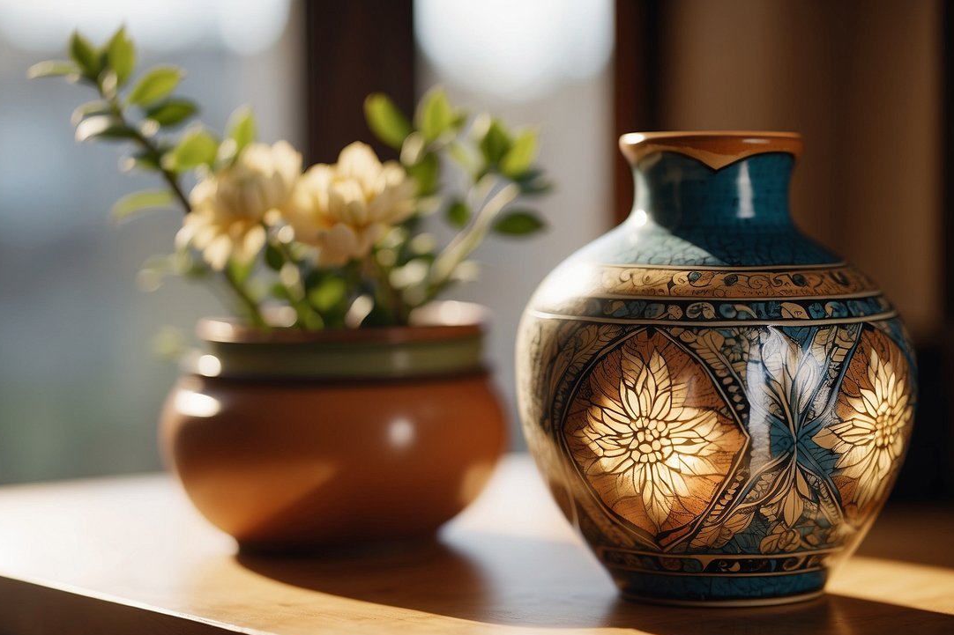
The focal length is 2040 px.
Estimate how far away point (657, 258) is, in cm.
106.1
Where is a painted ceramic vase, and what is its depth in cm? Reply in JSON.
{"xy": [716, 382], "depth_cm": 101.2}
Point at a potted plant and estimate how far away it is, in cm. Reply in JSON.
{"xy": [320, 306], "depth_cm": 125.4}
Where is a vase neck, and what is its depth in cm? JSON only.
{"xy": [712, 192], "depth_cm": 107.7}
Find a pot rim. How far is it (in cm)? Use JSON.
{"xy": [414, 332], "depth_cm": 122.0}
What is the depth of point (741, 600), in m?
1.075
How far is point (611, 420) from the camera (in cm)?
103.3
